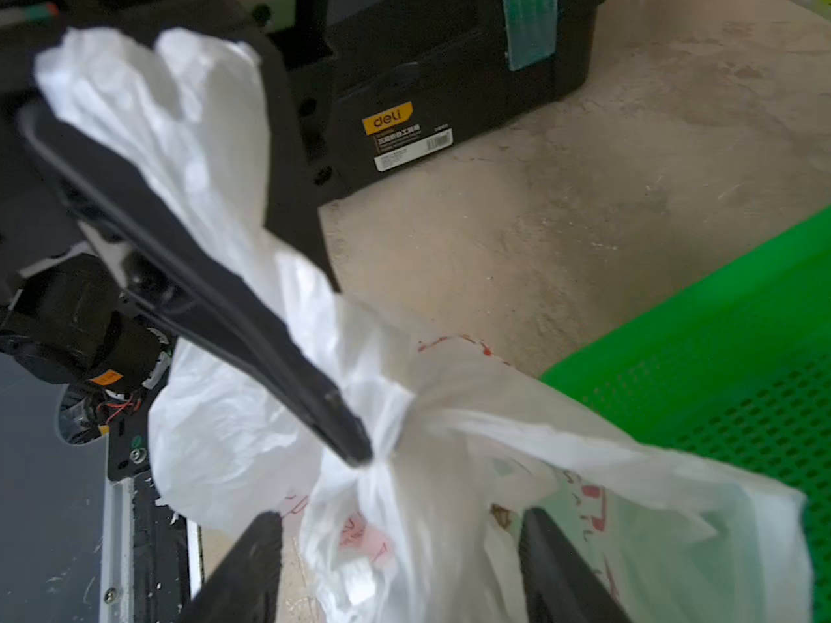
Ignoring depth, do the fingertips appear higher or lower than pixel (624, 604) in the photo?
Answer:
higher
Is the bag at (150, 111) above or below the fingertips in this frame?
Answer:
above
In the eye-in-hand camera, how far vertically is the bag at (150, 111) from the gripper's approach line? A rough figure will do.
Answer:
0.08 m up
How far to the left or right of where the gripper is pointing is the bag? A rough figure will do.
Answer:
0.04 m to the left
